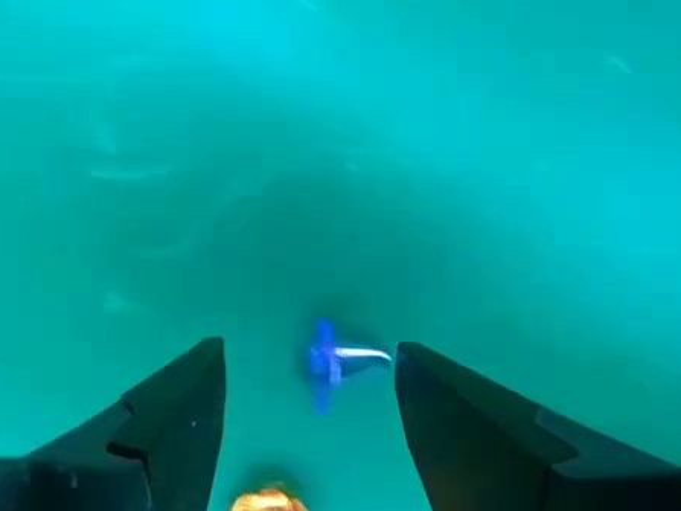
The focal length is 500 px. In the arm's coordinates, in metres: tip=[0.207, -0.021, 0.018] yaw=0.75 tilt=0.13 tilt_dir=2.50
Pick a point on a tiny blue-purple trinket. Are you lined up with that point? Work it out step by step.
Tiny blue-purple trinket: at (325, 363)
Where the gripper would land: (310, 333)
Error right in the image ≈ 0.005 m
Error up in the image ≈ -0.008 m
Image right, in the arm's axes = (cos(yaw), sin(yaw)) = (cos(0.75), sin(0.75)) = (0.732, 0.682)
Image up, in the arm's axes = (-sin(yaw), cos(yaw)) = (-0.682, 0.732)
Move = error right * image right + error up * image up = 0.005 * (0.732, 0.682) + (-0.008) * (-0.682, 0.732) = (0.009, -0.002) m
Goal = tip + move = (0.207, -0.021) + (0.009, -0.002) = (0.216, -0.023) m
Distance to move = sqrt(0.009^2 + (-0.002)^2) = 0.009 m
Lined up (within 0.02 m)? 0.009 < 0.02, so yes
